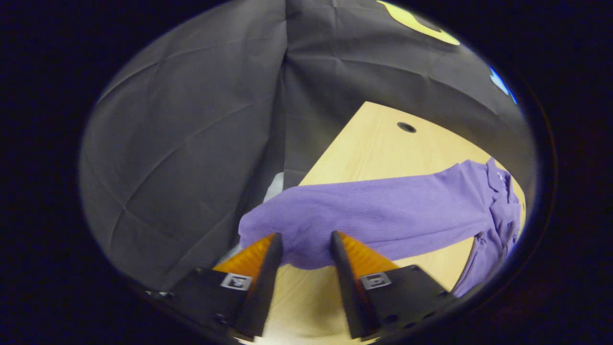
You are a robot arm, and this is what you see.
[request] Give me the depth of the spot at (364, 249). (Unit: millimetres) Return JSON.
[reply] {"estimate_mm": 105}
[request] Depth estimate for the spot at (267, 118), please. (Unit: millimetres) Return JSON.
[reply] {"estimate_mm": 670}
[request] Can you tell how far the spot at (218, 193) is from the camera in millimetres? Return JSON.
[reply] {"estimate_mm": 607}
